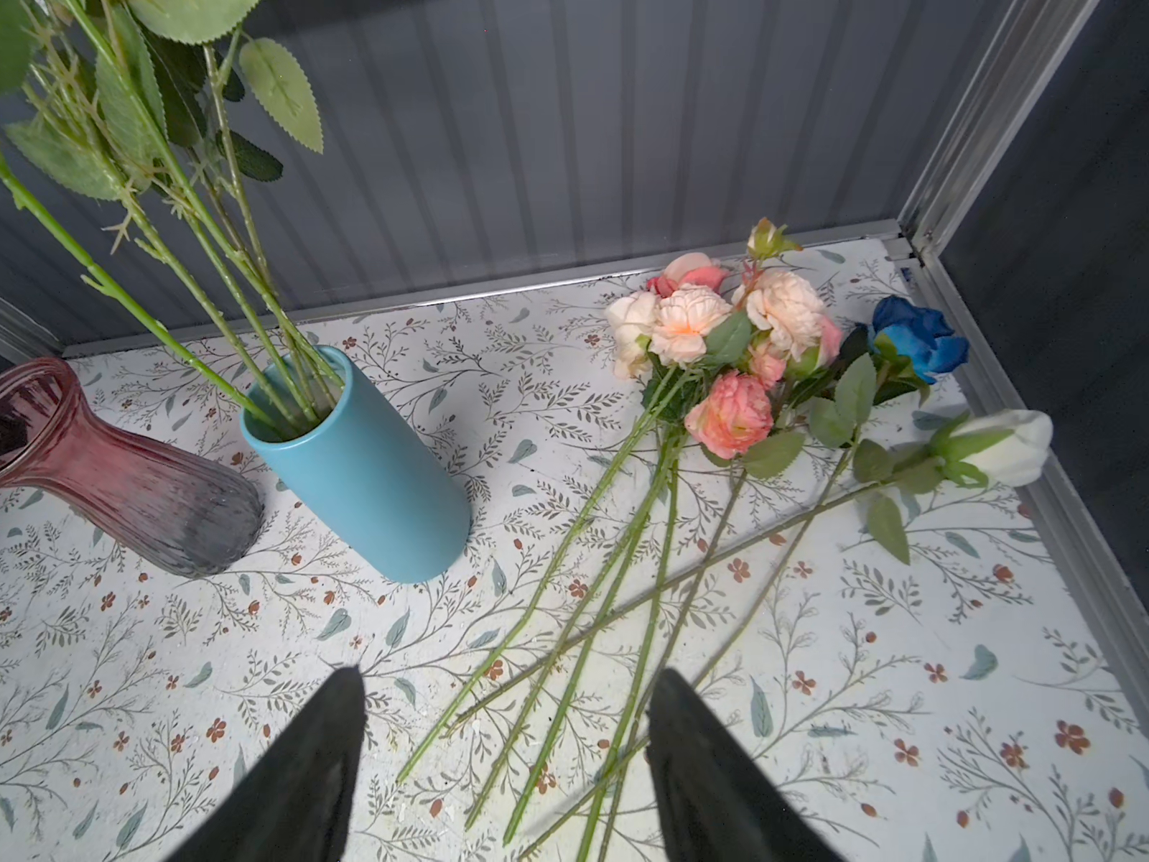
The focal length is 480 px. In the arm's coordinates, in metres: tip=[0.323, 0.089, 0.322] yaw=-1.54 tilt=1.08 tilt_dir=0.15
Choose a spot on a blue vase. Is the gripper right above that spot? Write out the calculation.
Blue vase: at (364, 470)
Spot straight below the gripper: (600, 759)
Error right in the image ≈ -0.120 m
Error up in the image ≈ 0.132 m
Image right, in the arm's axes = (cos(yaw), sin(yaw)) = (cos(-1.54), sin(-1.54)) = (0.031, -1.000)
Image up, in the arm's axes = (-sin(yaw), cos(yaw)) = (1.000, 0.031)
Move = error right × image right + error up × image up = -0.120 × (0.031, -1.000) + 0.132 × (1.000, 0.031) = (0.128, 0.124) m
Goal = tip + move = (0.323, 0.089) + (0.128, 0.124) = (0.451, 0.213) m
Length of the move = √(0.128² + 0.124²) = 0.178 m
Lined up (within 0.02 m)? 0.178 ≥ 0.02, so no
